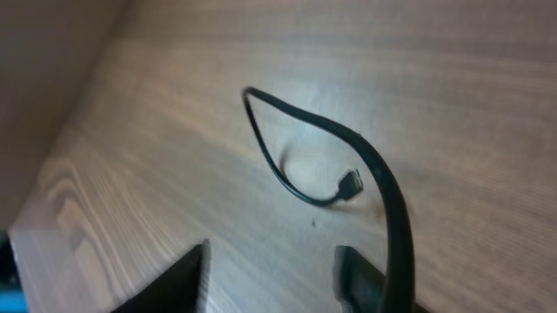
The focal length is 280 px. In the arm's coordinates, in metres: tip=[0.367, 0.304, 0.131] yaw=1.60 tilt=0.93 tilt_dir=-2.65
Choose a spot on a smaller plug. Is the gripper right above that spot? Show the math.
Smaller plug: at (351, 185)
Where the gripper would land: (375, 262)
Offset right in the image ≈ -0.012 m
Offset up in the image ≈ 0.060 m
Image right, in the arm's axes = (cos(yaw), sin(yaw)) = (cos(1.60), sin(1.60)) = (-0.029, 1.000)
Image up, in the arm's axes = (-sin(yaw), cos(yaw)) = (-1.000, -0.029)
Move = offset right * image right + offset up * image up = -0.012 * (-0.029, 1.000) + 0.060 * (-1.000, -0.029) = (-0.060, -0.014) m
Target = tip + move = (0.367, 0.304) + (-0.060, -0.014) = (0.307, 0.290) m
Distance to move = sqrt((-0.060)^2 + (-0.014)^2) = 0.062 m
Lined up (within 0.02 m)? 0.062 >= 0.02, so no
